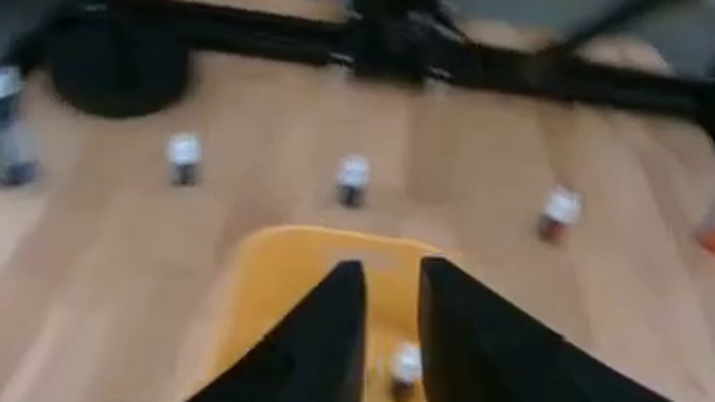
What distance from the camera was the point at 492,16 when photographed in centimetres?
87.4

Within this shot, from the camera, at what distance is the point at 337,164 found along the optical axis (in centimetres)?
58.7

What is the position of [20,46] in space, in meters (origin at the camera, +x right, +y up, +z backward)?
(-0.341, 0.156, -0.626)

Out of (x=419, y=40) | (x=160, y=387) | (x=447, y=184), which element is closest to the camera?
(x=160, y=387)

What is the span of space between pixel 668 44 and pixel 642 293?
1.431 feet

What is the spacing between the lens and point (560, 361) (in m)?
0.07

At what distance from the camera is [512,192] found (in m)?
0.59

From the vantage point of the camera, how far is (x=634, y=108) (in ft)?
2.41

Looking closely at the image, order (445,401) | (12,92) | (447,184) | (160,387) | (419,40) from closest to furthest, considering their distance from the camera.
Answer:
1. (445,401)
2. (160,387)
3. (12,92)
4. (447,184)
5. (419,40)

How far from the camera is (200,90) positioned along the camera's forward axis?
0.65m

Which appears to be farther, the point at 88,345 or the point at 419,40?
the point at 419,40

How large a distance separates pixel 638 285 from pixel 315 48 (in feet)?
1.33

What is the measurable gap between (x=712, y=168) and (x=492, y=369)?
2.288ft

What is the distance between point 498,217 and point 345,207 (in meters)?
0.13

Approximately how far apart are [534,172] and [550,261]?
119 mm

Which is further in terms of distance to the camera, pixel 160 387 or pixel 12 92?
pixel 12 92

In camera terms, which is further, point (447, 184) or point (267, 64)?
point (267, 64)

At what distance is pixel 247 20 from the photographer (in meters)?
0.74

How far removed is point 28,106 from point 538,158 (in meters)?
0.49

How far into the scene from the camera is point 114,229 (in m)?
0.49

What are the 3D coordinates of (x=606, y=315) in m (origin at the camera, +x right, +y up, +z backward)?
(0.185, -0.085, -0.496)

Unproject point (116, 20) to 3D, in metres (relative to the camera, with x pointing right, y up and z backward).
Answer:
(-0.239, 0.179, -0.619)

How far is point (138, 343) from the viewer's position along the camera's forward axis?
416 millimetres
